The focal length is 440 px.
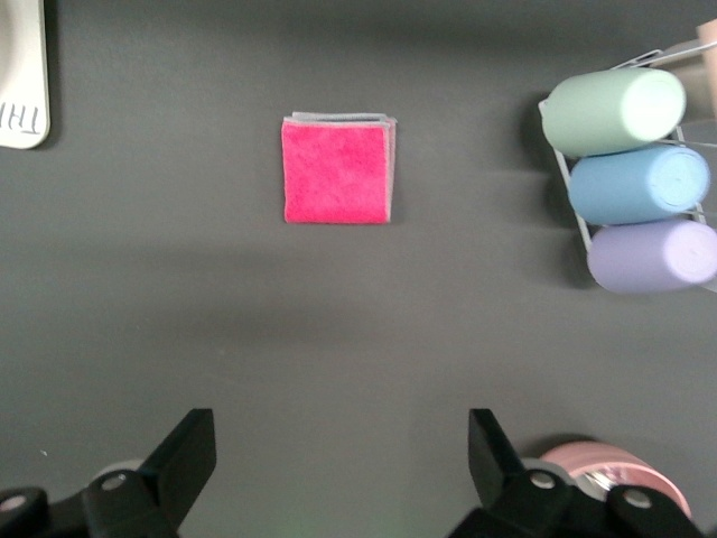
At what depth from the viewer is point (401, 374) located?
0.565m

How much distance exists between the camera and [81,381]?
57.7cm

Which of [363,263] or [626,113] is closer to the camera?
[626,113]

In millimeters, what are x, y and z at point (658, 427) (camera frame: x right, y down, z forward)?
(398, 211, 577)

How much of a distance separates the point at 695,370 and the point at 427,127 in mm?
466

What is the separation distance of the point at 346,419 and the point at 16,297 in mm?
454

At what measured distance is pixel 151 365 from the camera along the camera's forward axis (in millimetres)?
569

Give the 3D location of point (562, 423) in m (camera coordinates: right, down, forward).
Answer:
(0.270, 0.204, 0.578)

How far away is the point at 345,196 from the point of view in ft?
1.607

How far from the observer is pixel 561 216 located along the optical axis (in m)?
0.508

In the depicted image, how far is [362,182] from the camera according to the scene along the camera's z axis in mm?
485

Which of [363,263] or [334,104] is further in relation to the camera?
[363,263]

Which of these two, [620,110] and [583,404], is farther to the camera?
[583,404]

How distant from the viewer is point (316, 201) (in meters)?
0.492

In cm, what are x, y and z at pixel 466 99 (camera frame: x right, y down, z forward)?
(11.6, -19.0, 47.7)

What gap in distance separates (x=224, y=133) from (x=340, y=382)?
338 mm

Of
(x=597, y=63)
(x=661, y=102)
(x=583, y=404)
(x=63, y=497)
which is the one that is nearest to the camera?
(x=661, y=102)

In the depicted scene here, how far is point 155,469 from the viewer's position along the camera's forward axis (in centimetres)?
11.5

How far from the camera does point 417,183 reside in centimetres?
50.1

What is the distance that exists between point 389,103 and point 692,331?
1.548 ft

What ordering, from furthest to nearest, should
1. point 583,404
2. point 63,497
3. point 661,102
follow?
1. point 63,497
2. point 583,404
3. point 661,102

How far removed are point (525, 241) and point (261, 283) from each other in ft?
1.064

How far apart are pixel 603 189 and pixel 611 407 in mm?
328
